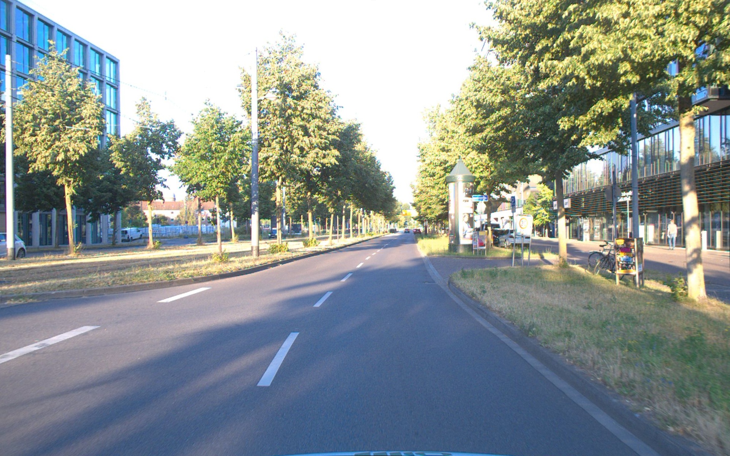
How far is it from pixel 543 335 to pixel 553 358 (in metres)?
0.87

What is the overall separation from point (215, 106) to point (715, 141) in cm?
3074

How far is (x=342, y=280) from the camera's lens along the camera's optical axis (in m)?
18.1

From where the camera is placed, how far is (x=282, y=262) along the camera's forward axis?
2522 cm

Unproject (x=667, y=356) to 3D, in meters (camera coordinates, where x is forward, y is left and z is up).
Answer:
(6.23, -3.01, -1.28)

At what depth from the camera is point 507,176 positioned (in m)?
38.8

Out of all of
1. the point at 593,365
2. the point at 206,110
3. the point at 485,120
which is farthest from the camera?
the point at 206,110

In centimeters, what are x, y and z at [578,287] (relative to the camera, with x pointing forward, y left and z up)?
(1419, -481, -139)

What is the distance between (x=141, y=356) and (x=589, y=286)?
34.9 feet

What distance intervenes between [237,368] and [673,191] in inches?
1684

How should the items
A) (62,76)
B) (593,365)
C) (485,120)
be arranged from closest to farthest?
(593,365), (485,120), (62,76)

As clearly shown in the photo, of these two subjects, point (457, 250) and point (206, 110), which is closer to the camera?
point (206, 110)

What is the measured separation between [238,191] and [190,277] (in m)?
47.8

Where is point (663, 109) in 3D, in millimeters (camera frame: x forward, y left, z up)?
(20297, -9659, 3631)

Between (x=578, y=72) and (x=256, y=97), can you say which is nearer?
(x=578, y=72)

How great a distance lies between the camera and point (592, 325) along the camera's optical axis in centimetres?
813

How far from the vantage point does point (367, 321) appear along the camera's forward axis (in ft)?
32.7

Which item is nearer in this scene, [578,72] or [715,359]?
[715,359]

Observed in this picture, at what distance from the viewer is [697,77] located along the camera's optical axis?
378 inches

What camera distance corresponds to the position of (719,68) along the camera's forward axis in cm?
946

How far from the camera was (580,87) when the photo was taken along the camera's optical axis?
10626 mm

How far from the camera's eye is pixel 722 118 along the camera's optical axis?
119 ft

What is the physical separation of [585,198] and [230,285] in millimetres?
55050
